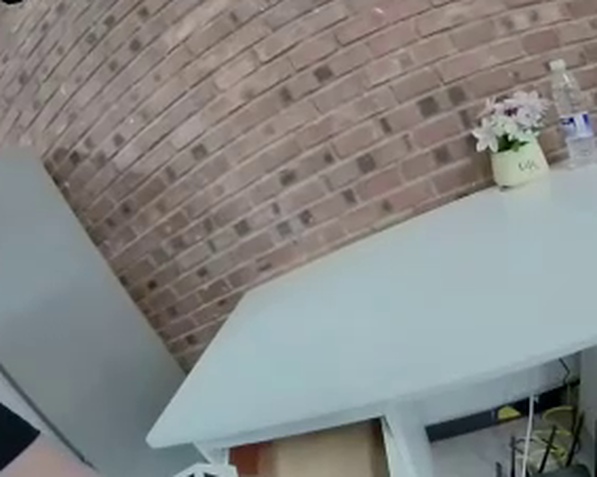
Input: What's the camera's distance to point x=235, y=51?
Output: 0.796m
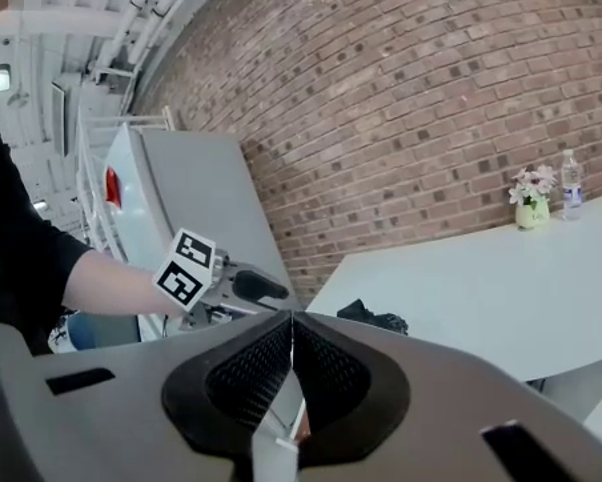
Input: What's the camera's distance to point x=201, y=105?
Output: 1.027m
